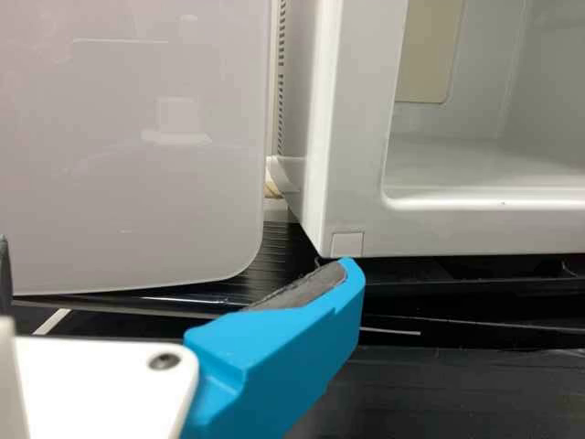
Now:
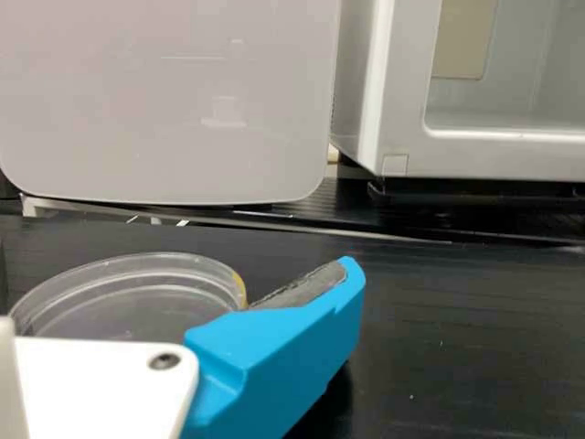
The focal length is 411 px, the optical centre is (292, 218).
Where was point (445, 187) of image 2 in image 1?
[411, 267]
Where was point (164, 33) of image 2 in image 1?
[23, 75]
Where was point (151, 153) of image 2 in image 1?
[22, 231]
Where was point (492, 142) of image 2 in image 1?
[467, 213]
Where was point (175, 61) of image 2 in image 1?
[44, 113]
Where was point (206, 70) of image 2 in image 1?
[88, 124]
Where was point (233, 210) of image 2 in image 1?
[143, 296]
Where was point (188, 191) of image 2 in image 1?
[79, 277]
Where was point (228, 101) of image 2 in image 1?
[124, 164]
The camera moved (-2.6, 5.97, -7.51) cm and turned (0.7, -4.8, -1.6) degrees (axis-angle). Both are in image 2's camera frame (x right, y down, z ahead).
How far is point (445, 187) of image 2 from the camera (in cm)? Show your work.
Same point in image 1: (411, 267)
Lens distortion: small
Without the rotation = (411, 267) rotated by (-0.7, 4.8, 1.6) degrees = (448, 277)
Disparity in y = 277 - 187 = 90 px
Pixels from centre = 277 - 218 = 59 px
Depth = (focal length × move down - pixels from centre × move ahead) / disparity = (411 × 5.97 - 59 × (-7.51)) / 90 = (2453.67 - (-443.09)) / 90 = 2896.76 / 90 = 32.2 cm
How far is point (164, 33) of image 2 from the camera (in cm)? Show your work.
Same point in image 1: (23, 75)
Lens distortion: small
Without the rotation = (23, 75) rotated by (-0.7, 4.8, 1.6) degrees = (74, 81)
Disparity in x = 74 - 164 = -90 px
Pixels from centre = 74 - 292 = -218 px
Depth = (focal length × move right - pixels from centre × move ahead) / disparity = (411 × (-2.6) - (-218) × (-7.51)) / (-90) = (-1068.6 - 1637.18) / (-90) = -2705.78 / (-90) = 30.1 cm
